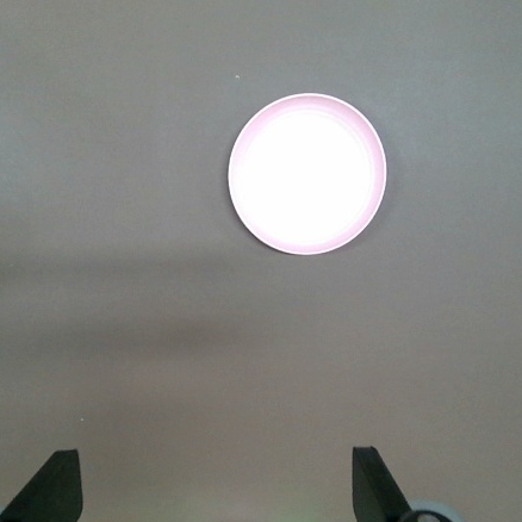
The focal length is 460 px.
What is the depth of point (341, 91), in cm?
57.4
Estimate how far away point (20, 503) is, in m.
0.115
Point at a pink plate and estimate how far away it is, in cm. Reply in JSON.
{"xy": [306, 166], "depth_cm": 58.5}
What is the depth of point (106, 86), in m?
0.582
